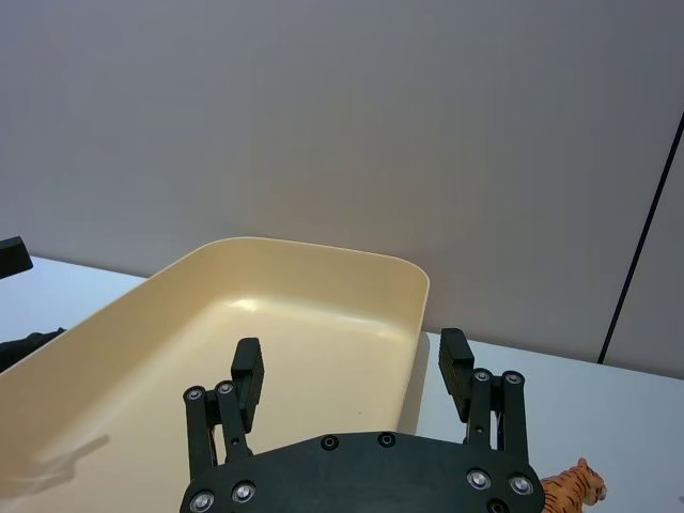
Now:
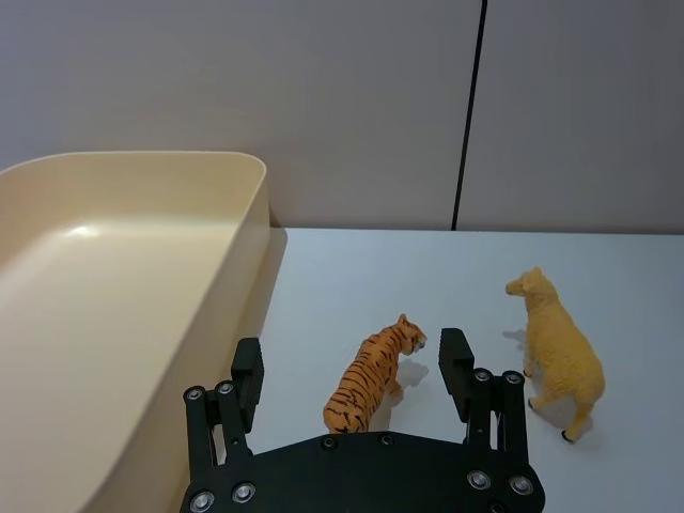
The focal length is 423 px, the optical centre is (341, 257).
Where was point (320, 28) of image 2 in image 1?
[503, 166]
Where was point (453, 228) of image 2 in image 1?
[600, 361]
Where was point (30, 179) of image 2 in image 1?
[217, 254]
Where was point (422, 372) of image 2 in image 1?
out of view
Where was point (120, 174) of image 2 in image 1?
[287, 260]
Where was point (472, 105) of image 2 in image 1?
[644, 248]
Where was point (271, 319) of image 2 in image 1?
[420, 426]
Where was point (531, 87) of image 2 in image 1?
out of view
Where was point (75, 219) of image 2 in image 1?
[239, 292]
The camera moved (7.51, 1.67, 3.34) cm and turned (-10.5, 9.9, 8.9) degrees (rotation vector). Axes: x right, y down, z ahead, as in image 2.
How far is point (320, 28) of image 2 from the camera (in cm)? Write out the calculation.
In image 1: (503, 166)
Lens distortion: small
Corrected for the turn = (503, 166) rotated by (10.5, -9.9, -8.9) degrees = (409, 68)
Shift in x = 409 - 320 = 89 px
Pixels from centre = 409 - 341 = 68 px
Depth = (focal length * move right - pixels from centre * move ahead) / shift = (423 * 7.51 - 68 * 3.34) / 89 = (3176.73 - 227.12) / 89 = 2949.61 / 89 = 33.1 cm
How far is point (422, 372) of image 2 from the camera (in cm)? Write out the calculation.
In image 1: out of view, so can't triangulate
Depth: about 30.0 cm
